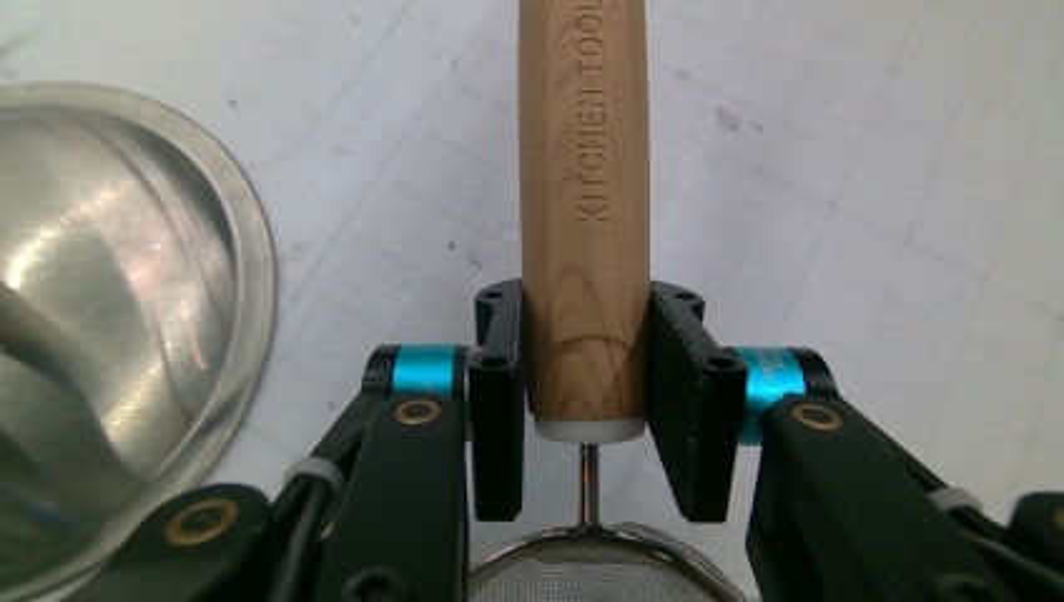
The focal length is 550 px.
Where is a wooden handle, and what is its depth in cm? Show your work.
Pixel: (585, 131)
Endpoints: (523, 221), (648, 221)
Size in pixels = 648 - 523 = 125 px
Actual size ~ 2.2 cm
Distance = focal length * actual size / size in pixels = 550 * 2.2 / 125 = 9.7 cm
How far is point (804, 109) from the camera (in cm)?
17.4
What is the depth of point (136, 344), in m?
0.15
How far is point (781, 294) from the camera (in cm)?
15.8
